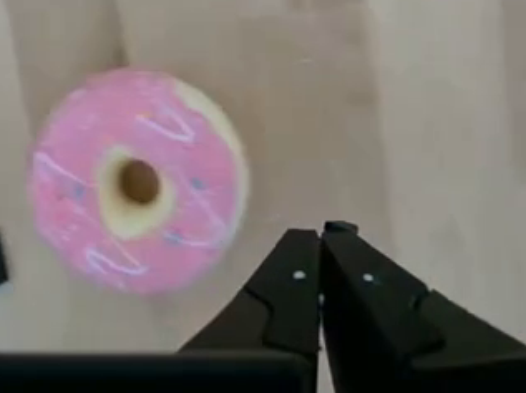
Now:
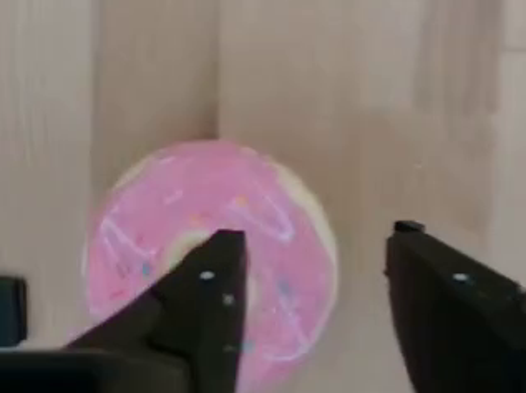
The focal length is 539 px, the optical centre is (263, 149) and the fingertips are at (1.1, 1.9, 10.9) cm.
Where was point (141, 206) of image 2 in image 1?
[66, 137]
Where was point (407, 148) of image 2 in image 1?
[291, 45]
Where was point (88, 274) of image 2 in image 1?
[34, 204]
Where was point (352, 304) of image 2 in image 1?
[265, 188]
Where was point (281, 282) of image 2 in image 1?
[191, 179]
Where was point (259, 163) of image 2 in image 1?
[156, 79]
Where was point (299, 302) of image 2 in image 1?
[211, 193]
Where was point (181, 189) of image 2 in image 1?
[94, 115]
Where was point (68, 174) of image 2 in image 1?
[12, 129]
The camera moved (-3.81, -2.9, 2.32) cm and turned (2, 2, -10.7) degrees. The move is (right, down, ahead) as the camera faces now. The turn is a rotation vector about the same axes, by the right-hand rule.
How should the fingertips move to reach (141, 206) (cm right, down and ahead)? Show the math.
Same point in image 1: (66, 137)
Lens distortion: small
Without the rotation = (66, 137) rotated by (-2, -2, 10.7) degrees = (49, 117)
Shift in x = 49 - 141 = -92 px
Pixels from centre = 49 - 263 = -214 px
Depth = (focal length * move right - pixels from centre * move ahead) / shift = (539 * (-3.81) - (-214) * 2.32) / (-92) = (-2053.59 - (-496.48)) / (-92) = -1557.11 / (-92) = 16.9 cm
Right of the camera = (x - centre x) * depth / focal length = (141 - 263) * 16.9 / 539 = -3.8 cm
Down from the camera = (y - centre y) * depth / focal length = (206 - 149) * 16.9 / 539 = 1.8 cm
From the fingertips = (right, down, depth) - fingertips = (-3.8, 1.8, 16.9) - (1.1, 1.9, 10.9) = (-4.9, -0.1, 6.0) cm
Between the fingers? no
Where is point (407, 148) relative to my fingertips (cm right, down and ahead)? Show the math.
Same point in image 1: (291, 45)
Lens distortion: small
Without the rotation = (291, 45) rotated by (-2, -2, 10.7) degrees = (289, 70)
Shift in x = 289 - 407 = -118 px
Pixels from centre = 289 - 263 = 26 px
Depth = (focal length * move right - pixels from centre * move ahead) / shift = (539 * (-3.81) - 26 * 2.32) / (-118) = (-2053.59 - 60.32) / (-118) = -2113.91 / (-118) = 17.9 cm
Right of the camera = (x - centre x) * depth / focal length = (407 - 263) * 17.9 / 539 = 4.8 cm
Down from the camera = (y - centre y) * depth / focal length = (148 - 149) * 17.9 / 539 = 0.0 cm
From the fingertips = (right, down, depth) - fingertips = (4.8, 0.0, 17.9) - (1.1, 1.9, 10.9) = (3.7, -1.9, 7.0) cm
Between the fingers? no
